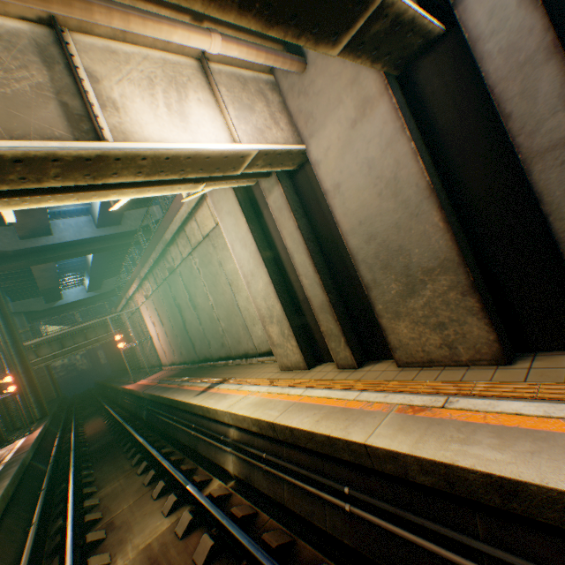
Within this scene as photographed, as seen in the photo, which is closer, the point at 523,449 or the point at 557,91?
the point at 523,449

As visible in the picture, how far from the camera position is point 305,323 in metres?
6.95

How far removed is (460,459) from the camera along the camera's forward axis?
2.57 metres

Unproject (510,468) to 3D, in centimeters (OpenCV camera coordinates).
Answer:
(185, 151, 229)

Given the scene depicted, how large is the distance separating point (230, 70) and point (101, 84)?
7.07 feet

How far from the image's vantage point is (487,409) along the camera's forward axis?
9.95ft

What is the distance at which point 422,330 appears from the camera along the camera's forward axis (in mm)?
4387

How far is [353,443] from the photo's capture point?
3.50 meters

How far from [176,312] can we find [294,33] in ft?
47.7

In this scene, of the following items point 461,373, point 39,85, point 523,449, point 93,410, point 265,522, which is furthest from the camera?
point 93,410

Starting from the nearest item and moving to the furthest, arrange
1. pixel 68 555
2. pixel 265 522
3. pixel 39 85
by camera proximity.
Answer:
pixel 39 85 → pixel 265 522 → pixel 68 555

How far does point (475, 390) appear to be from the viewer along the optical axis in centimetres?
341

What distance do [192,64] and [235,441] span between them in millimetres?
6982

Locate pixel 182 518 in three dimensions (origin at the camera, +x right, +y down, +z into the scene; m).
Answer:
(-1.83, 4.32, 5.17)

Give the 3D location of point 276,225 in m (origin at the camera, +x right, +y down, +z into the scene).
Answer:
(-0.14, -1.34, 6.65)

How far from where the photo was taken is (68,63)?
3143 mm

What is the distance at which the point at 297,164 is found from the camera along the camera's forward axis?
548 cm

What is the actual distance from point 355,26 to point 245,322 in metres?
8.51

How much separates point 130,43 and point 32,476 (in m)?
13.8

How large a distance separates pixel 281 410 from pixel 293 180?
453cm

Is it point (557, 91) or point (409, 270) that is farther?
point (409, 270)

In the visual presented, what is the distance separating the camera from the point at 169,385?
1272 cm

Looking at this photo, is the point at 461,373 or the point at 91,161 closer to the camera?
the point at 91,161
